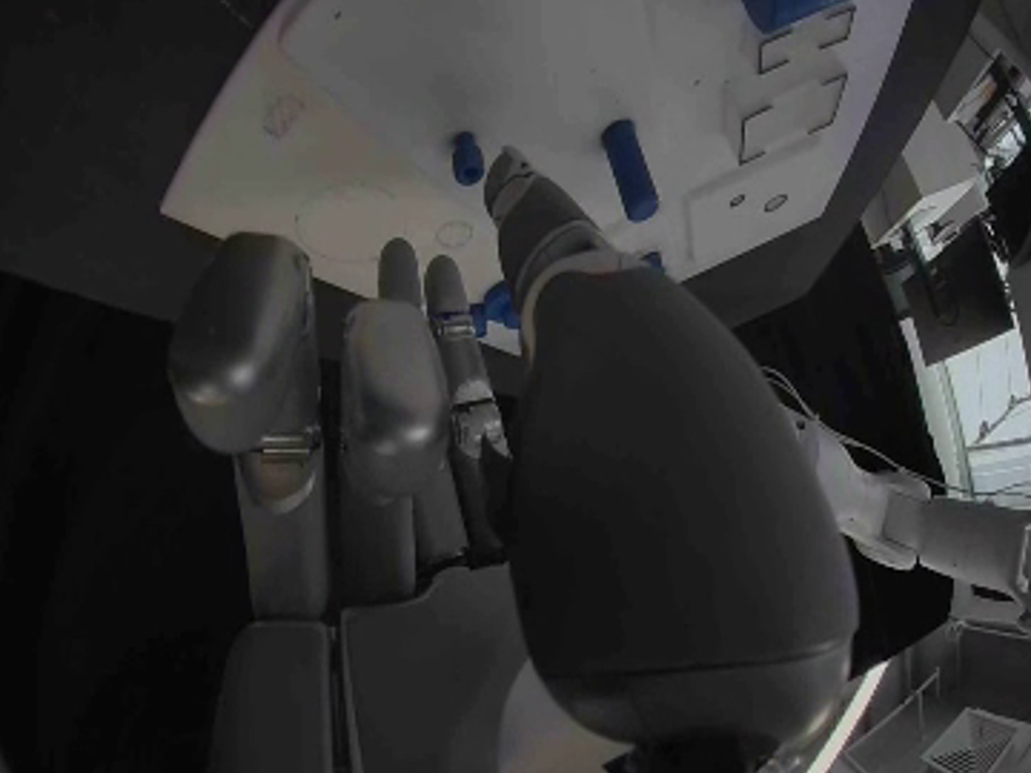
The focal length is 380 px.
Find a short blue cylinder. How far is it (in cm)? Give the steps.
Location: (620, 138)
Edge pixels: (616, 125), (645, 217)
Span in pixels = √((645 − 616)² + (217 − 125)²) = 96 px
Real span ≈ 3.8 cm
Depth = focal length × real span / span in pixels = 380 × 3.8 / 96 = 15.0 cm
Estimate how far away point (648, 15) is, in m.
0.131
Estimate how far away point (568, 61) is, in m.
0.131
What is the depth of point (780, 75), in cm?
15.0
